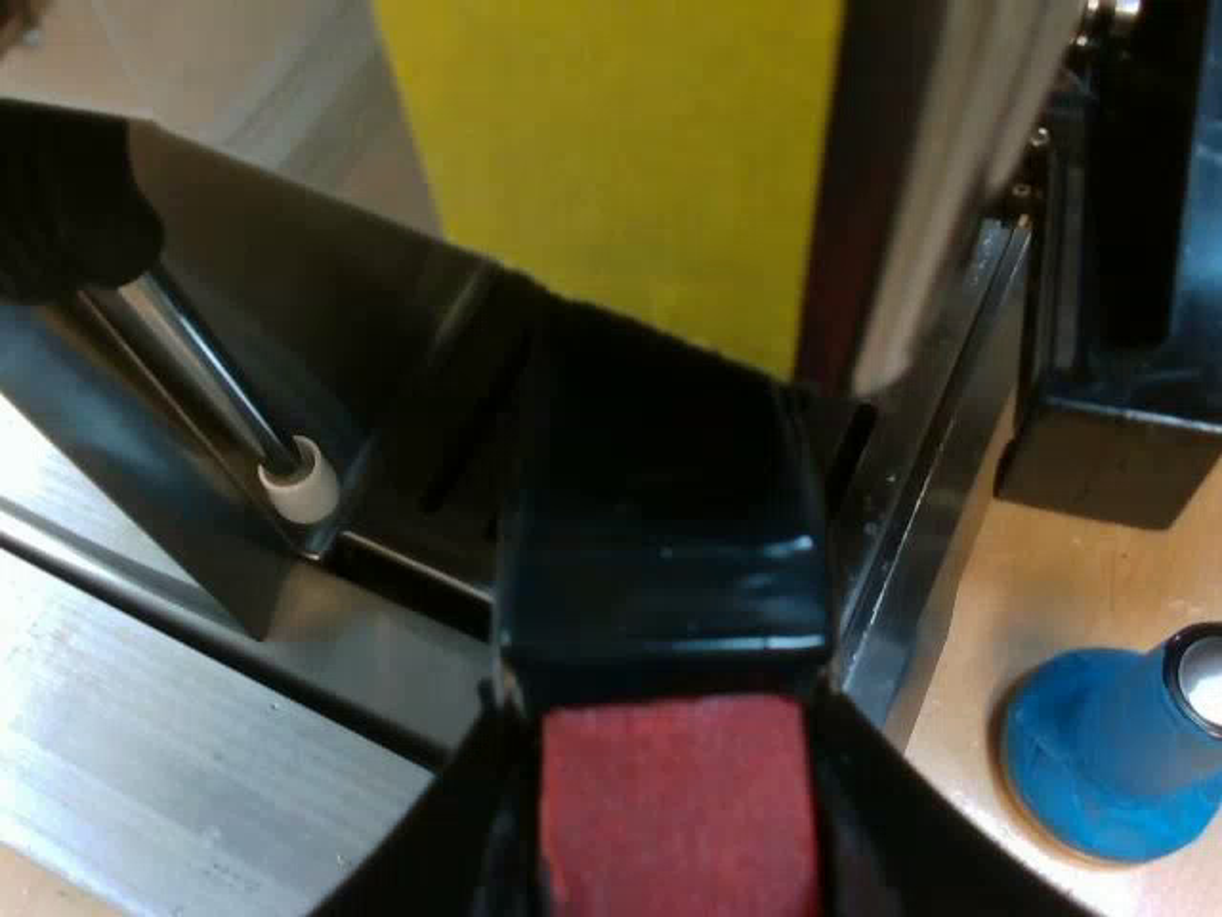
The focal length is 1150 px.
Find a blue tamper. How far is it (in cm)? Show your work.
Pixel: (1110, 730)
Endpoints: (1111, 650), (1111, 858)
Apparent span = 858 - 650 = 208 px
True span ≈ 4.9 cm
Distance = focal length * true span / apparent span = 1150 * 4.9 / 208 = 27.1 cm
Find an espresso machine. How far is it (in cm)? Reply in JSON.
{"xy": [371, 491], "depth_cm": 26.0}
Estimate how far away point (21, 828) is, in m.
0.238
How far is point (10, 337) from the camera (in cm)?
16.0
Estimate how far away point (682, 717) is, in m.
0.086
